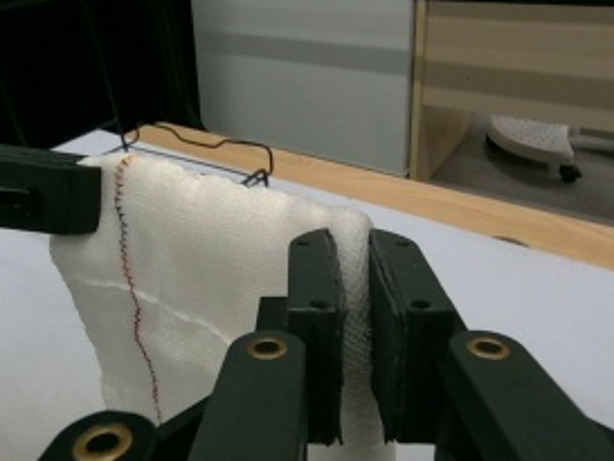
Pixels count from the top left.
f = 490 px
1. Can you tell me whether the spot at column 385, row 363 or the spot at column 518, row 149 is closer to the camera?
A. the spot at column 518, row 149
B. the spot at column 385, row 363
B
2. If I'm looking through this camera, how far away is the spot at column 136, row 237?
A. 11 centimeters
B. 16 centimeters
B
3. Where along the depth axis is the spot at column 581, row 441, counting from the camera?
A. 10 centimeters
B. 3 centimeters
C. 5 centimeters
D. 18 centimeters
C
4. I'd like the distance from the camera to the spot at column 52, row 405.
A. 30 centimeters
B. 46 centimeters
A
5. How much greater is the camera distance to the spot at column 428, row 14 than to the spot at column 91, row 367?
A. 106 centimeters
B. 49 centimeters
A
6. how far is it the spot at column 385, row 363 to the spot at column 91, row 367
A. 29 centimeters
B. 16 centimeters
A
